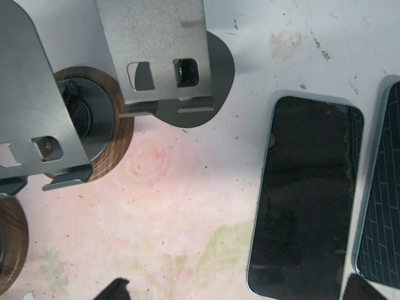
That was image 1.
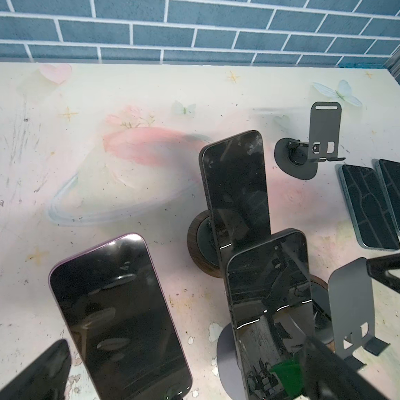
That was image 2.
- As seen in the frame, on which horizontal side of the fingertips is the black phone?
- left
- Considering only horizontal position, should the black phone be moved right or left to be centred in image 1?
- left
